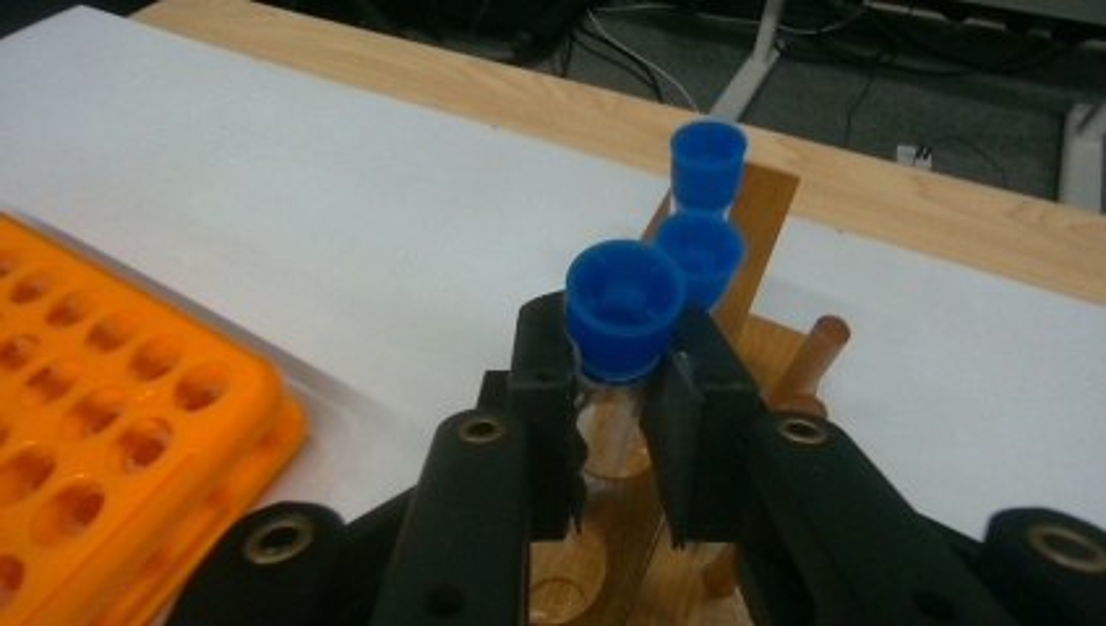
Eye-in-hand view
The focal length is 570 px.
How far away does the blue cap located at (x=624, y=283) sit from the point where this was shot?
0.09 m

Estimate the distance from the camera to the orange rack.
0.17 m

